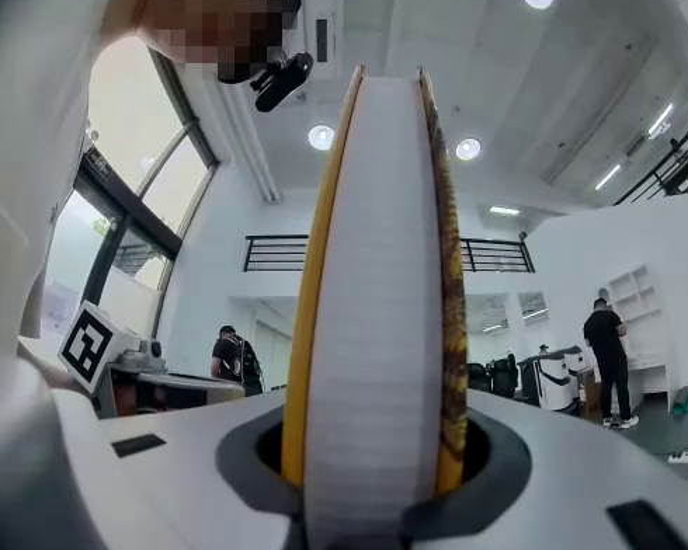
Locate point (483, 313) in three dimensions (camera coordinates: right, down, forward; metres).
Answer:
(4.213, 1.199, 5.521)

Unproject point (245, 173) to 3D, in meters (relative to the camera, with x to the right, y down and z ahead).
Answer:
(-1.940, -1.928, 3.762)

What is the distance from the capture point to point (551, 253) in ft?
9.693

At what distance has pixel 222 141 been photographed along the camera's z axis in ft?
9.791

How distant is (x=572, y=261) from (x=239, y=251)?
609.7cm

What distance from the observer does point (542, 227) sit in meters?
3.151

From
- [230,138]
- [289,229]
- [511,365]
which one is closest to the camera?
[511,365]

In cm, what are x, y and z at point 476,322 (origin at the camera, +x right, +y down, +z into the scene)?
(450.9, 164.6, 628.8)

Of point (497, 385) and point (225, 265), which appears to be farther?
point (225, 265)

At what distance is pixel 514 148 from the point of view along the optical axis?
3909mm

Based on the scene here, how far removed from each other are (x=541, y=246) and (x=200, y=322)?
6250 millimetres

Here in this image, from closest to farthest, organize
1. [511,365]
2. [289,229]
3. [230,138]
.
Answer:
1. [511,365]
2. [230,138]
3. [289,229]

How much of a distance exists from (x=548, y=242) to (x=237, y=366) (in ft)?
18.179

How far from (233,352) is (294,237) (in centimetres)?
241.3

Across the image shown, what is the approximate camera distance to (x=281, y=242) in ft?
13.453

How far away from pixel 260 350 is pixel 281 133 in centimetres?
503.4

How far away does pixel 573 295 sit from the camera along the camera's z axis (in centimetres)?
239.9

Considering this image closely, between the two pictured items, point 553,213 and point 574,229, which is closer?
point 574,229

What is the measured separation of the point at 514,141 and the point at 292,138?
540.1 cm

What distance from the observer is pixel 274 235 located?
4.193 metres

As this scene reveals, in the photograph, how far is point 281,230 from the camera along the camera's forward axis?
424.5cm

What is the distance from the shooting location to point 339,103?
3.546 metres

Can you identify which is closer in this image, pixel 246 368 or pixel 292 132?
pixel 246 368
